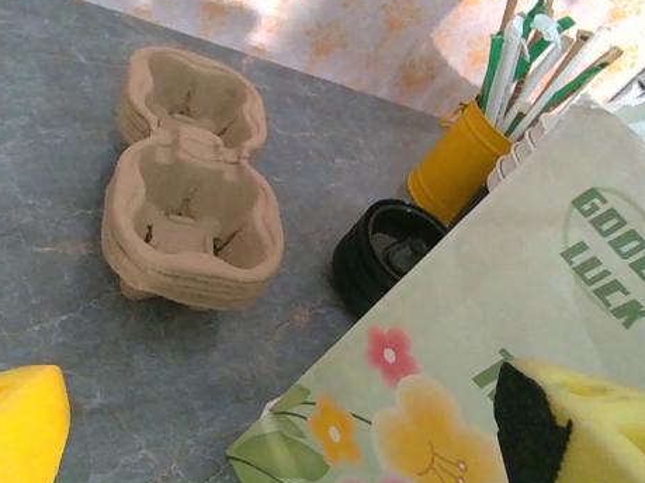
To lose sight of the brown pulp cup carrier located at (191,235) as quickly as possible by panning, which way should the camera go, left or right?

right

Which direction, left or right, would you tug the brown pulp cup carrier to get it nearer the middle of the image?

right

